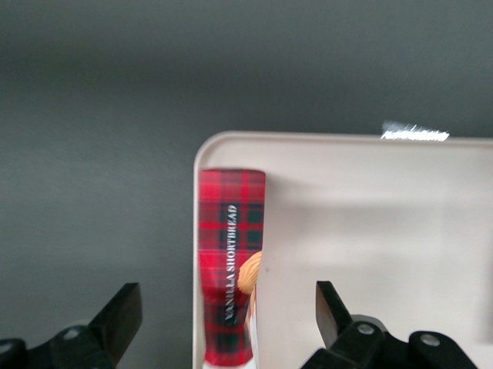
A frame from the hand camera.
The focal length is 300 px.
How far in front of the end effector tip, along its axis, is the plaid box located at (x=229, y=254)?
0.021 m
